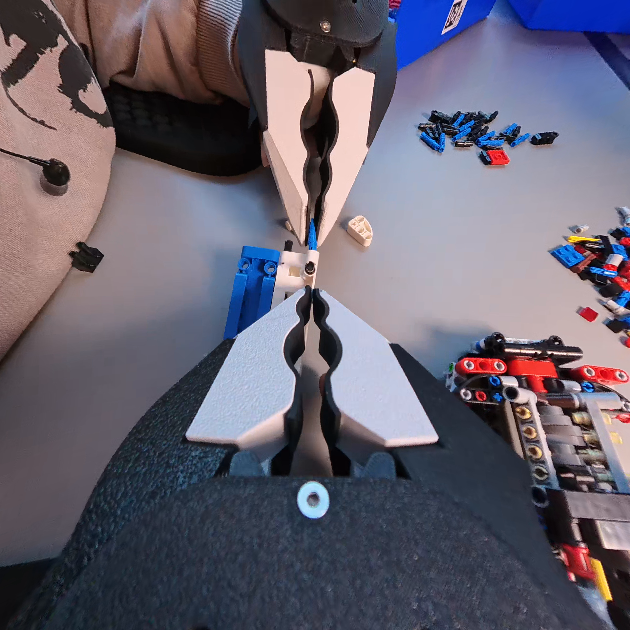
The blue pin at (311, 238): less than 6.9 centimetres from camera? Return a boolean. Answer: false
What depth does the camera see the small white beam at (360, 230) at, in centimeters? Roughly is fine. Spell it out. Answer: twenty-one centimetres
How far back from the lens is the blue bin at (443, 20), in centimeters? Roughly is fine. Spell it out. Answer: thirty-two centimetres
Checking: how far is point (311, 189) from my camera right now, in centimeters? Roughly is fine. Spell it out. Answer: twenty-three centimetres
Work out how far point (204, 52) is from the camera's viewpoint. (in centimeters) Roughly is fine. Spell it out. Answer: twenty-two centimetres
